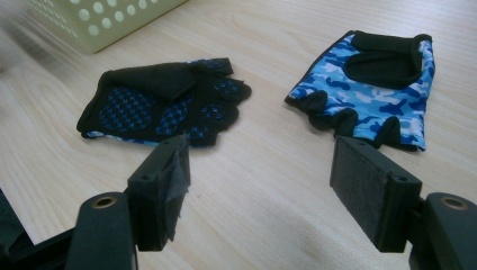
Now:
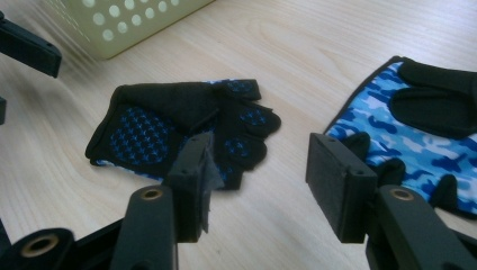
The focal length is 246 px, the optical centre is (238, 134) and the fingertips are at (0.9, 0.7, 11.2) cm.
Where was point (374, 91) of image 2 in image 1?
[331, 58]
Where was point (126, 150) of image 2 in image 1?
[114, 121]
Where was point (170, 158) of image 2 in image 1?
[153, 124]
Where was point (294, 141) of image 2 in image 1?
[263, 105]
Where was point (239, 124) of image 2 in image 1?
[213, 93]
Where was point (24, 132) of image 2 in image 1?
[19, 118]
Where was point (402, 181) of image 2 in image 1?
[355, 126]
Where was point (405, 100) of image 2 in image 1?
[357, 64]
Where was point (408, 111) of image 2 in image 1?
[360, 72]
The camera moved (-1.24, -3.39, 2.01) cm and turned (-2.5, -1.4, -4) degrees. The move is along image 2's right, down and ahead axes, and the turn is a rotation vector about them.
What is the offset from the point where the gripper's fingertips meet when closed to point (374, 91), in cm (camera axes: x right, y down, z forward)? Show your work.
Match in image 1: (331, 58)
Lens distortion: small
Without the rotation = (331, 58) rotated by (2.5, 1.4, 4) degrees = (345, 52)
Disparity in y = 52 - 91 = -39 px
Pixels from centre = 52 - 134 = -82 px
Depth = (focal length * move down - pixels from centre * move ahead) / disparity = (246 * (-3.39) - (-82) * 2.01) / (-39) = (-833.94 - (-164.82)) / (-39) = -669.12 / (-39) = 17.2 cm
Right of the camera = (x - centre x) * depth / focal length = (374 - 238) * 17.2 / 246 = 9.5 cm
Down from the camera = (y - centre y) * depth / focal length = (91 - 134) * 17.2 / 246 = -3.0 cm
From the fingertips = (right, down, depth) - fingertips = (9.5, -3.0, 17.2) - (0.9, 0.7, 11.2) = (8.6, -3.7, 6.0) cm
Would the fingertips close on that exact spot? no
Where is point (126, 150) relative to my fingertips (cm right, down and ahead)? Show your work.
Match in image 1: (114, 121)
Lens distortion: small
Without the rotation = (114, 121) rotated by (2.5, 1.4, 4) degrees = (123, 102)
Disparity in y = 102 - 150 = -48 px
Pixels from centre = 102 - 134 = -32 px
Depth = (focal length * move down - pixels from centre * move ahead) / disparity = (246 * (-3.39) - (-32) * 2.01) / (-48) = (-833.94 - (-64.32)) / (-48) = -769.62 / (-48) = 16.0 cm
Right of the camera = (x - centre x) * depth / focal length = (126 - 238) * 16.0 / 246 = -7.3 cm
Down from the camera = (y - centre y) * depth / focal length = (150 - 134) * 16.0 / 246 = 1.0 cm
From the fingertips = (right, down, depth) - fingertips = (-7.3, 1.0, 16.0) - (0.9, 0.7, 11.2) = (-8.2, 0.3, 4.8) cm
Would the fingertips close on that exact spot? no
